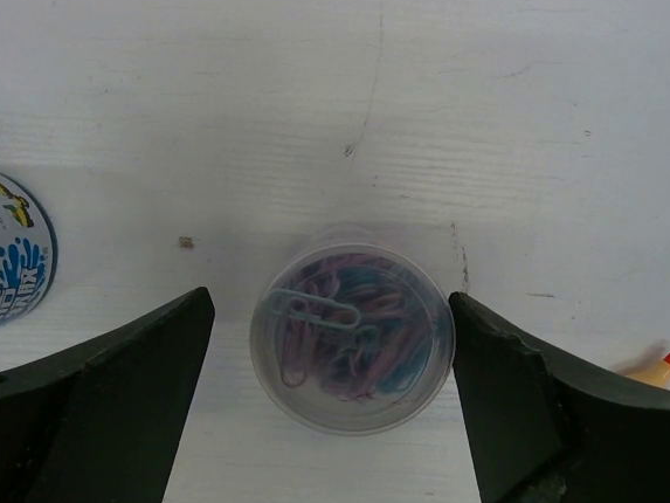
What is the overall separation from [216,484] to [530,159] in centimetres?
18.8

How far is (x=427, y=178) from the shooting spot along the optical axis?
178mm

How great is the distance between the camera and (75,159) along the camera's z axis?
0.179m

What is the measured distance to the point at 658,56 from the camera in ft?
0.555

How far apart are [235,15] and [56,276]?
0.124 meters

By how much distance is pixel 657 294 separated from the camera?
18.2 centimetres

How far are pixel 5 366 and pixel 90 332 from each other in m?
0.040

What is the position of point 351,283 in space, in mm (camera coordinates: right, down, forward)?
(5, 9, 128)

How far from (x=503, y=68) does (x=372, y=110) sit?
0.052 metres

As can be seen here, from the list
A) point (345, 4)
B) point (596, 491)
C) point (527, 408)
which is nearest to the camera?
point (596, 491)

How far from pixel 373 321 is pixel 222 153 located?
0.092 meters

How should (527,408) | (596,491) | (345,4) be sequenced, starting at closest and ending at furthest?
(596,491), (527,408), (345,4)

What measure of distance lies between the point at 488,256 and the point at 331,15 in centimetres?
11.0

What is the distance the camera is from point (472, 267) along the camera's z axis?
18.2cm

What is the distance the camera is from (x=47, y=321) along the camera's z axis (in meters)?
0.189

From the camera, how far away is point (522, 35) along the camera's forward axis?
6.66 inches

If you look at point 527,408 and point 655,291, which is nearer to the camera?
point 527,408

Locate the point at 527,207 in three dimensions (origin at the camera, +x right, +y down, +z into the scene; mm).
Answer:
(76, -17, 178)

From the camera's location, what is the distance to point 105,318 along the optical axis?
18.8cm

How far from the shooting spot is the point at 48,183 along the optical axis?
18.1 centimetres

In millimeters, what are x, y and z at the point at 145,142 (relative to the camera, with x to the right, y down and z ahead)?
(-73, -42, 178)

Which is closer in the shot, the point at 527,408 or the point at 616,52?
the point at 527,408
